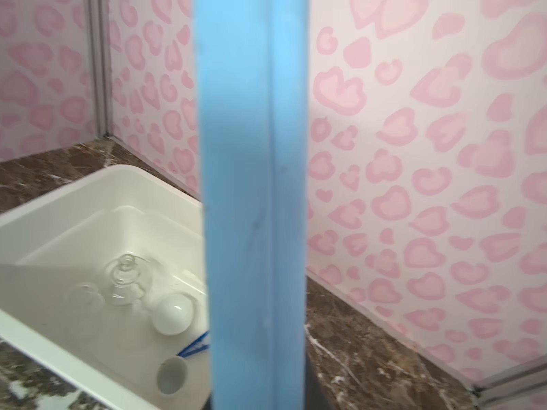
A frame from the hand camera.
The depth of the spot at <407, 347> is 21.1 inches.
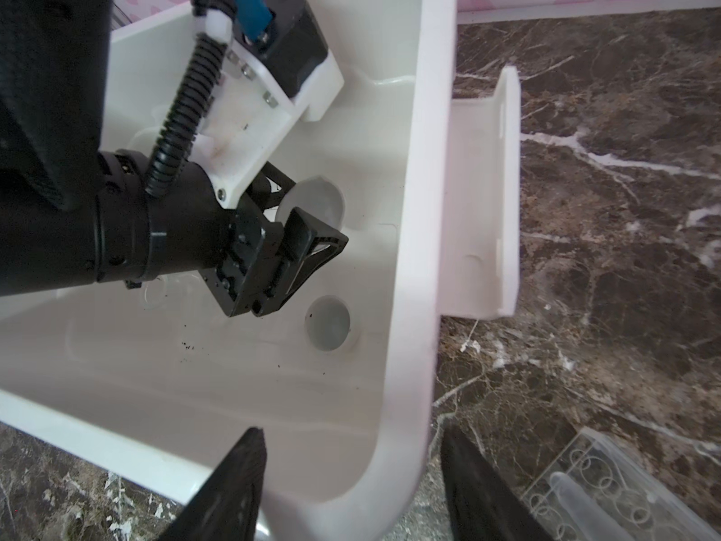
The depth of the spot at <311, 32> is 5.5 inches.
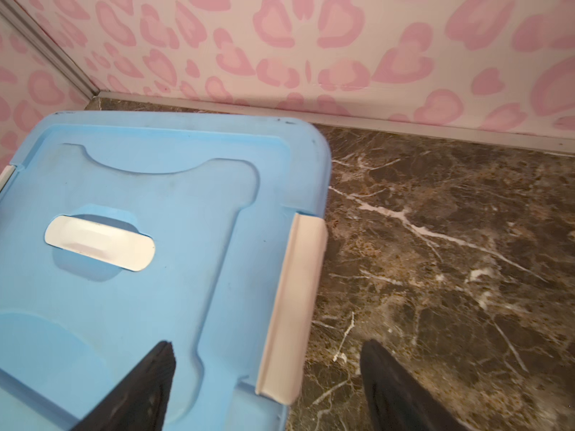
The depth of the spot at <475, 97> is 13.4 inches.
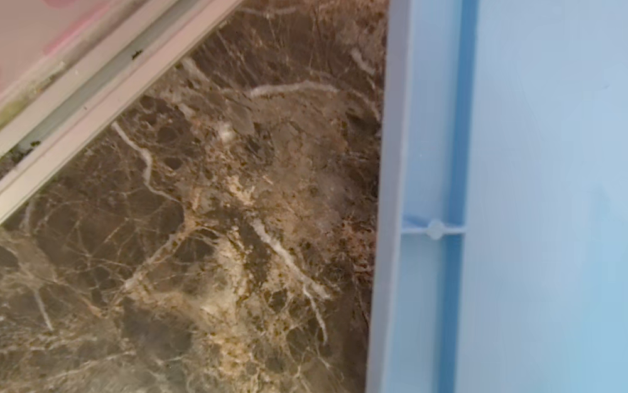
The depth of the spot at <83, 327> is 7.5 inches.
